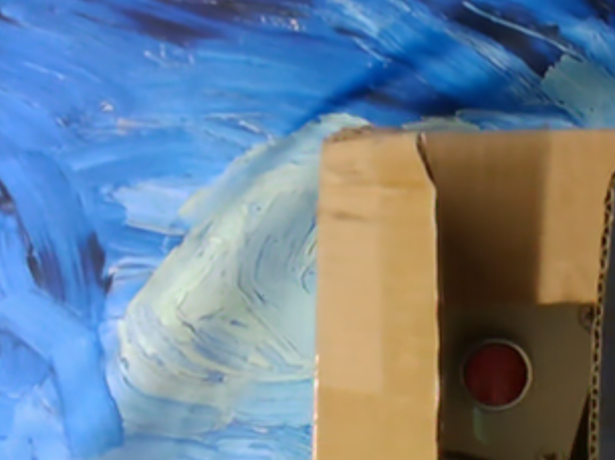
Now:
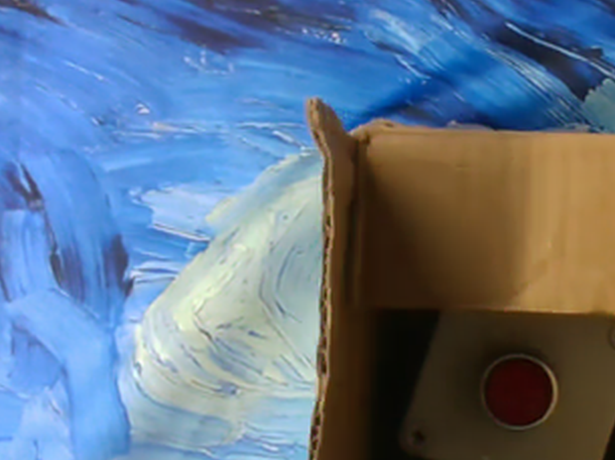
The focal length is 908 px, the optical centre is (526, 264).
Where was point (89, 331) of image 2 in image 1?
[73, 329]
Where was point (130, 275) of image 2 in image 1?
[108, 272]
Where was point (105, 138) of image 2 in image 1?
[72, 137]
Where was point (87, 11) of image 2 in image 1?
[42, 9]
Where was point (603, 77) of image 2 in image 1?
[561, 53]
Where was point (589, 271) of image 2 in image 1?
[559, 260]
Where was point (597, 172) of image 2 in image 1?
[561, 165]
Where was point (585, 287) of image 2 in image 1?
[556, 275]
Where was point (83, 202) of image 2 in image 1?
[54, 203]
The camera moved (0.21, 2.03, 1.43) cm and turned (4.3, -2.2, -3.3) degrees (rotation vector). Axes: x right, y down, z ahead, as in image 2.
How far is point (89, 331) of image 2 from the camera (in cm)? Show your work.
Same point in image 1: (73, 329)
Lens distortion: small
Without the rotation = (73, 329) rotated by (-4.3, 2.2, 3.3) degrees = (108, 371)
Parallax in y = 371 − 331 = 40 px
Pixels from centre = 371 − 264 = 107 px
Depth = (focal length × move down − pixels from centre × move ahead) / parallax = (908 × 2.03 − 107 × 1.43) / 40 = (1843.24 − 153.01) / 40 = 1690.23 / 40 = 42.3 cm
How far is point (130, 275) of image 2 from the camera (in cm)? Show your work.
Same point in image 1: (108, 272)
Lens distortion: small
Without the rotation = (108, 272) rotated by (-4.3, 2.2, 3.3) degrees = (147, 317)
Parallax in y = 317 − 275 = 42 px
Pixels from centre = 317 − 264 = 53 px
Depth = (focal length × move down − pixels from centre × move ahead) / parallax = (908 × 2.03 − 53 × 1.43) / 42 = (1843.24 − 75.79) / 42 = 1767.45 / 42 = 42.1 cm
